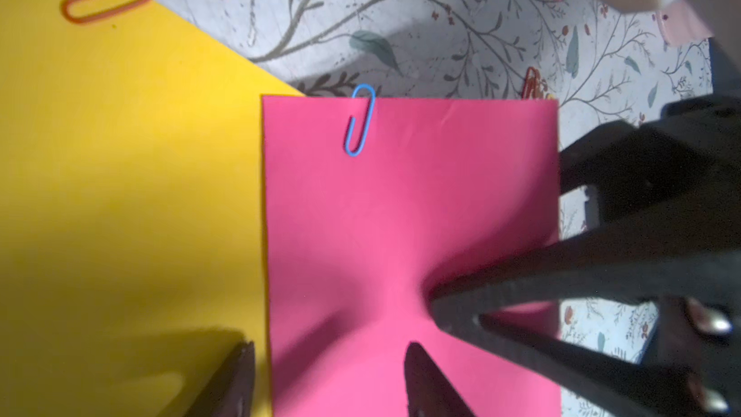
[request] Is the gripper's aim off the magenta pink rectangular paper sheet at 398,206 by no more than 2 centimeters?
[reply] no
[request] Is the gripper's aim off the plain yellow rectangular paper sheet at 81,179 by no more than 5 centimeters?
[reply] no
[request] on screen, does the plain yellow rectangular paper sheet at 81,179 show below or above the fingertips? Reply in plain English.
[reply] The plain yellow rectangular paper sheet at 81,179 appears above the fingertips in the picture.
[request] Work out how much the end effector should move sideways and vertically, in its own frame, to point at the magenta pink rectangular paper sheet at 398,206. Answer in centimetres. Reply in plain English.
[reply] You'd move 2.7 centimeters to the right and 3.2 centimeters up.
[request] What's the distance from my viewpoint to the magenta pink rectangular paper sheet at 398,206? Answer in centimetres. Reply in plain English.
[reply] 11.1 centimeters.
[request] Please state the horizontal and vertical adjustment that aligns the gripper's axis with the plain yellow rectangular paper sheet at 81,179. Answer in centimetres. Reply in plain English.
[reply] In the gripper's own frame, pointing the fingers straight at the plain yellow rectangular paper sheet at 81,179 calls for a shift of 6.2 centimeters to the left and 5.5 centimeters up.
